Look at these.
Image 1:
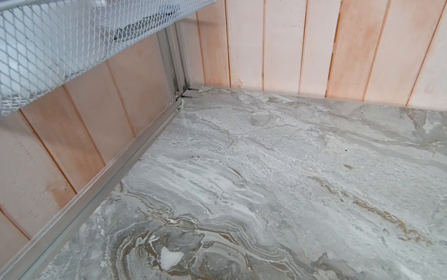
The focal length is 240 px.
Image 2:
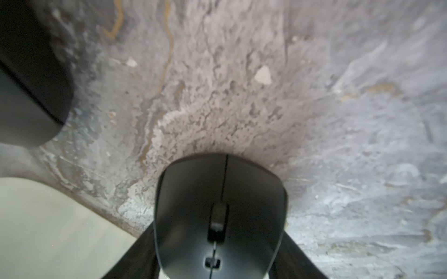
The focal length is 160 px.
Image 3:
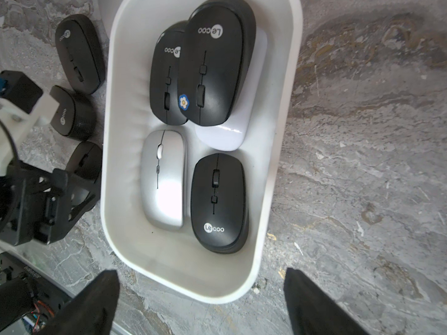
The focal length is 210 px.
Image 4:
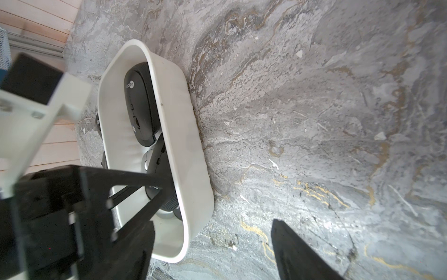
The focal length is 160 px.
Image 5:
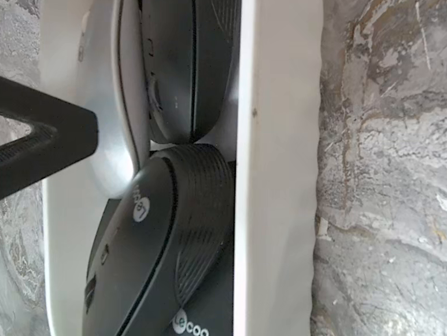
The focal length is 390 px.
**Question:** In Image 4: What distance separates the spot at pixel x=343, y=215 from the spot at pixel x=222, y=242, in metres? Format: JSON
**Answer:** {"value_m": 0.145}

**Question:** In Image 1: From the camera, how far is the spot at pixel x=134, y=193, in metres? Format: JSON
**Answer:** {"value_m": 0.277}

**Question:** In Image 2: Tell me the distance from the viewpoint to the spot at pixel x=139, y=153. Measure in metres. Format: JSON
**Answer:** {"value_m": 0.079}

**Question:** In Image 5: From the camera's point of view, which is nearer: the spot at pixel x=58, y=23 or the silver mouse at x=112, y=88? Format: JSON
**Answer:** {"value": "silver mouse at x=112, y=88"}

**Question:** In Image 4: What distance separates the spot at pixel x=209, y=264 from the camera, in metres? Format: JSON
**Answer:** {"value_m": 0.233}

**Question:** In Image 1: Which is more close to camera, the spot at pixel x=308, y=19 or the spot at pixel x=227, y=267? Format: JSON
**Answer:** {"value": "spot at pixel x=227, y=267"}

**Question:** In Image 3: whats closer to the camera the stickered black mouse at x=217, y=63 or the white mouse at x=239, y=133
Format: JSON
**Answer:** {"value": "stickered black mouse"}

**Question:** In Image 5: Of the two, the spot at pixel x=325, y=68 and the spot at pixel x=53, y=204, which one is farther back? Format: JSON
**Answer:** {"value": "spot at pixel x=53, y=204"}

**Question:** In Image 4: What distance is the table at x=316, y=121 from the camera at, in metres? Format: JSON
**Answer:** {"value_m": 0.145}

